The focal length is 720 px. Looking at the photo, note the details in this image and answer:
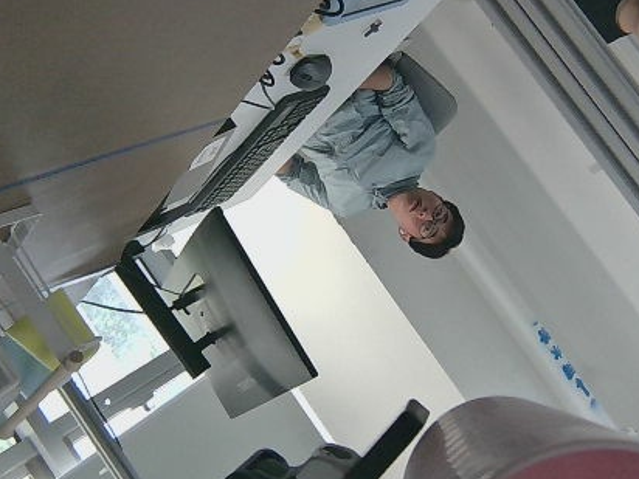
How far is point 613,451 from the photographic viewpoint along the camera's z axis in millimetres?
204

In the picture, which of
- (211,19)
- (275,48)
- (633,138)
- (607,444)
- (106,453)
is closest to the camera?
(607,444)

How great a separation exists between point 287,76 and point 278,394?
0.55m

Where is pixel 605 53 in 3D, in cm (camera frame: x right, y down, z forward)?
(23.7, -15.4, 58.1)

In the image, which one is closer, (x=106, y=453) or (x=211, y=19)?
(x=211, y=19)

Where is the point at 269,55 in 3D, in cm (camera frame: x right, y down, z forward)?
(-5.7, -20.9, 81.2)

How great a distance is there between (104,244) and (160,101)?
404 millimetres

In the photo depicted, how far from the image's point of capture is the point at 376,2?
1.10 m

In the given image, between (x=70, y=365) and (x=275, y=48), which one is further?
(x=275, y=48)

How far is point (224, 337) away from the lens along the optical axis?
1.34m

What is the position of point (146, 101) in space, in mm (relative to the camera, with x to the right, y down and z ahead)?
(-172, -138, 727)

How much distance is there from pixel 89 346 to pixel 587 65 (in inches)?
22.41

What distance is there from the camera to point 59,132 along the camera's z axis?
26.39 inches

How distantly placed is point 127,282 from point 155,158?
0.51 m

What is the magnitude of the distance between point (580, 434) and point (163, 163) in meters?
0.79

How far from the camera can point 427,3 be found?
1374 mm

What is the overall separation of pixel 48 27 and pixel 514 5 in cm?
37.3

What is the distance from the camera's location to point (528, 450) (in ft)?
0.60

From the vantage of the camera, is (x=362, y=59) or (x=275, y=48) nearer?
(x=275, y=48)

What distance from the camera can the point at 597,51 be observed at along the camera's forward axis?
0.58 meters

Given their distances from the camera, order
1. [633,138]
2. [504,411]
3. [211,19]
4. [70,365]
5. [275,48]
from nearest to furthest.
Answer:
[504,411], [633,138], [211,19], [70,365], [275,48]

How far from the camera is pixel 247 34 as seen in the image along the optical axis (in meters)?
0.73

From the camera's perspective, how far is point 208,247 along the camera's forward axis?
4.024 ft
